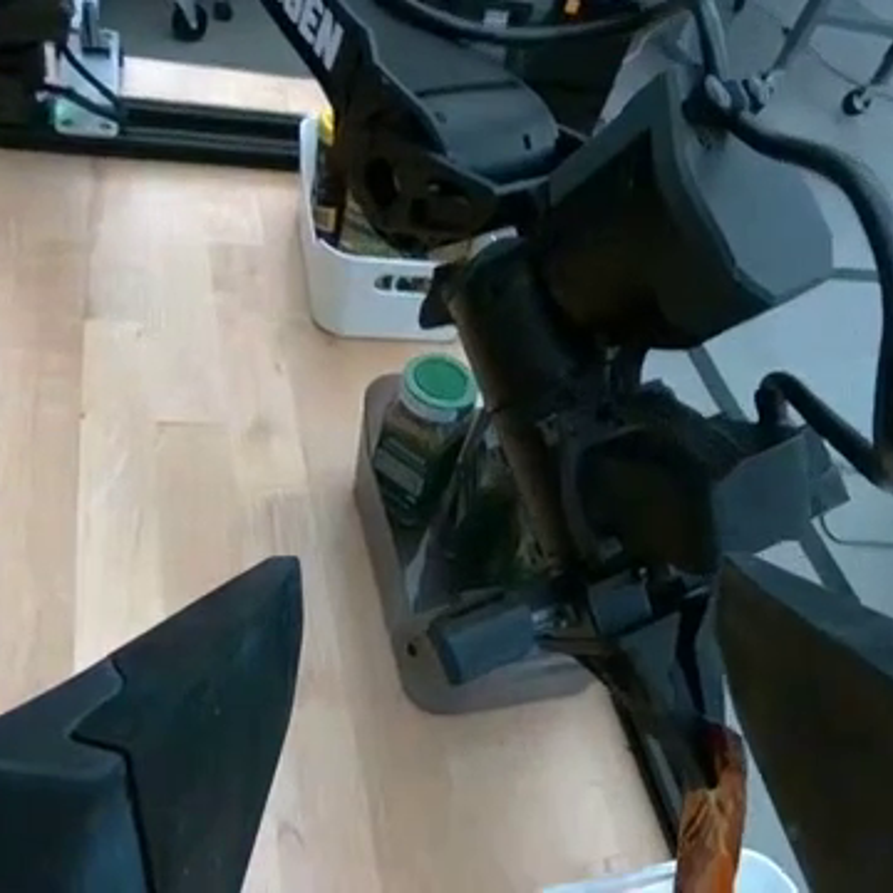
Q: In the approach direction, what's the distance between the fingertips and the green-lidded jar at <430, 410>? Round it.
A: 13 in.
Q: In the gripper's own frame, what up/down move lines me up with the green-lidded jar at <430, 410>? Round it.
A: 3 in down.
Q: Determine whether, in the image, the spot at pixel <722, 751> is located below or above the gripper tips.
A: Below.
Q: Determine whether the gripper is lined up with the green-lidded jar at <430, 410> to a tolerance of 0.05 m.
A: No.
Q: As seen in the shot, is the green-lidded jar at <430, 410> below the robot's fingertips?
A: No.
